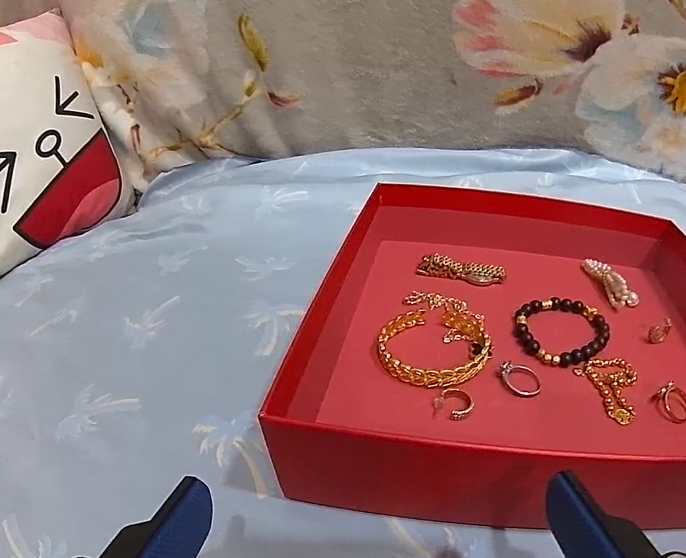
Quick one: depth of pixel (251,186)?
Close to 16.2 inches.
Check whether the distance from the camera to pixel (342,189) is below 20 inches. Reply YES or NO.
YES
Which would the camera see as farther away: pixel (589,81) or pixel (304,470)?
Pixel (589,81), it's more distant.
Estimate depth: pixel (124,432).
The camera is 7.4 inches from pixel (124,432).
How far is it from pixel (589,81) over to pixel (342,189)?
They're about 11.6 inches apart.
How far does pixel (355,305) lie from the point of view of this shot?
10.4 inches from the camera.
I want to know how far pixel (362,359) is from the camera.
Somewhere near 8.9 inches.
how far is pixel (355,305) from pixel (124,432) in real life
~6.0 inches
